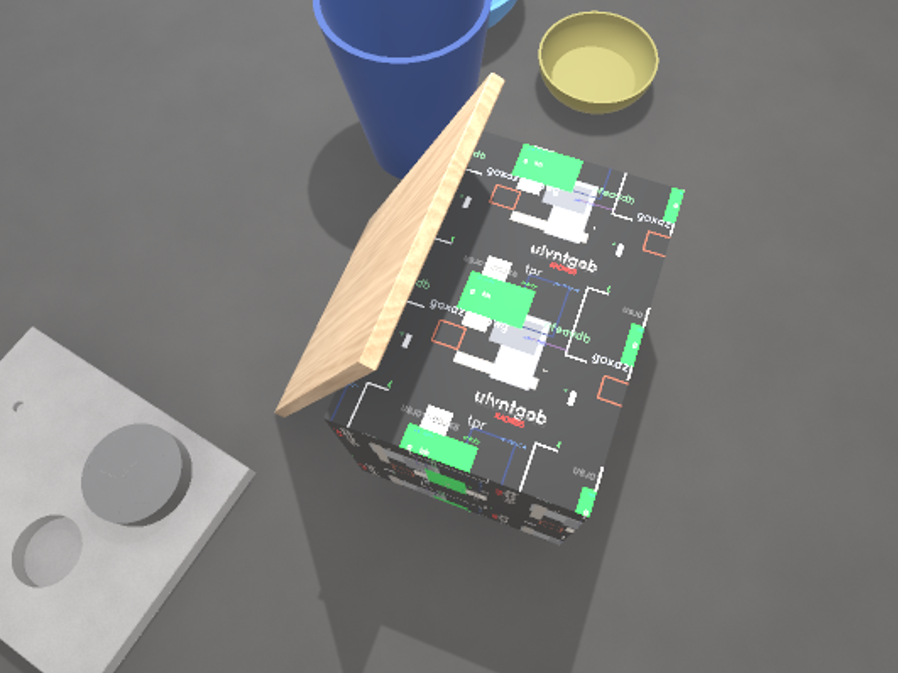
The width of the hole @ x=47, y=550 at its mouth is 3 cm.
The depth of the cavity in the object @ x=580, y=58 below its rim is 2 cm.
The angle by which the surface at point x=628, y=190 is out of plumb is 90°.
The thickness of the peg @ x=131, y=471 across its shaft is 4 cm.
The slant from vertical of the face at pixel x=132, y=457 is 90°.
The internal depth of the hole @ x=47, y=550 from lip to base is 1 cm.
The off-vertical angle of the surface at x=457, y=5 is 7°.
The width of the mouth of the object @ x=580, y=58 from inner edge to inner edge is 6 cm.
